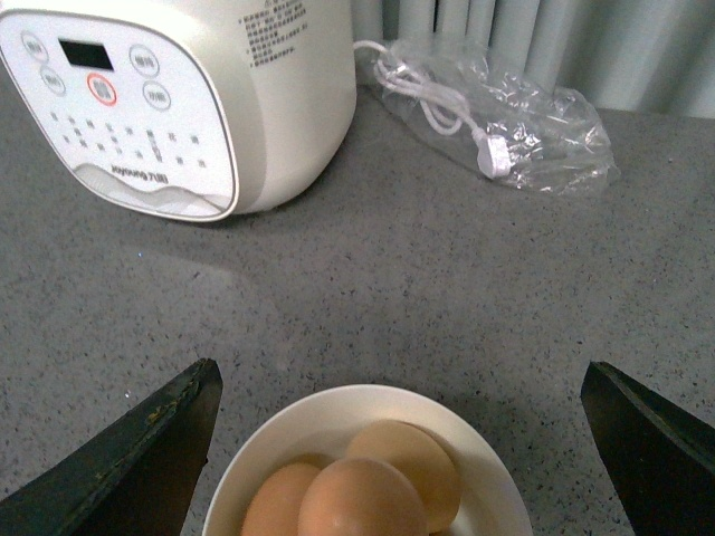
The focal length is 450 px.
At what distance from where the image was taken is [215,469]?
22.1 cm

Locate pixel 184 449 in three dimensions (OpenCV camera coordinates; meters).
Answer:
(-0.033, 0.033, 0.083)

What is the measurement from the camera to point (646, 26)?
0.409 meters

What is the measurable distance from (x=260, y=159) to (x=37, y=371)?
0.187 metres

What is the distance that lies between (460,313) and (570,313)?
0.230ft

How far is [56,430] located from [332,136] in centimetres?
26.2

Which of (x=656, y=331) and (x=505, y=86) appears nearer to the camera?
(x=656, y=331)

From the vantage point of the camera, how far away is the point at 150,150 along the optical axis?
0.917 ft

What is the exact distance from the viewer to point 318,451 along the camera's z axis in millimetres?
196

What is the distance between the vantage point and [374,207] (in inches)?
14.29

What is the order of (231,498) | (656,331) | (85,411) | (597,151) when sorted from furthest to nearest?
1. (597,151)
2. (656,331)
3. (85,411)
4. (231,498)

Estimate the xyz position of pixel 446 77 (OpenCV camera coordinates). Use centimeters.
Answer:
(8.2, -18.4, 41.5)

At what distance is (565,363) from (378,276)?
0.424 ft

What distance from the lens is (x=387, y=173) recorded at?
395 mm

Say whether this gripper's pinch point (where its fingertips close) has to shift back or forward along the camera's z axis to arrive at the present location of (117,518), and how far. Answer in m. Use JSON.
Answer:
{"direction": "back", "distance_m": 0.036}

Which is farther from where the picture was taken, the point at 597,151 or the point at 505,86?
the point at 505,86

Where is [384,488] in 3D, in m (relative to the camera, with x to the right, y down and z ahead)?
(0.008, 0.065, 0.134)

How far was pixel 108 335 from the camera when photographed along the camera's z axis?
28.0 centimetres

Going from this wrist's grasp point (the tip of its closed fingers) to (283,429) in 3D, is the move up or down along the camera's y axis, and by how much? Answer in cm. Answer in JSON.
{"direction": "down", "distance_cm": 4.4}

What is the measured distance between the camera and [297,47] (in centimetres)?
26.6

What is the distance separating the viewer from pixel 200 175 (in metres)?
0.285

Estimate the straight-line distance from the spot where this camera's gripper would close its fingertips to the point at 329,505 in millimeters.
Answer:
57

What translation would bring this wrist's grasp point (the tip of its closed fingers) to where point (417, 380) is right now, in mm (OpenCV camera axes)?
(25, 38, 152)

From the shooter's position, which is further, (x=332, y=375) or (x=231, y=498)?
(x=332, y=375)

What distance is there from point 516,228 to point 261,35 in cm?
22.3

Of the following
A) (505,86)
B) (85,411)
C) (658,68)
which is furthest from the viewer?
(658,68)

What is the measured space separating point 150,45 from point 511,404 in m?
0.268
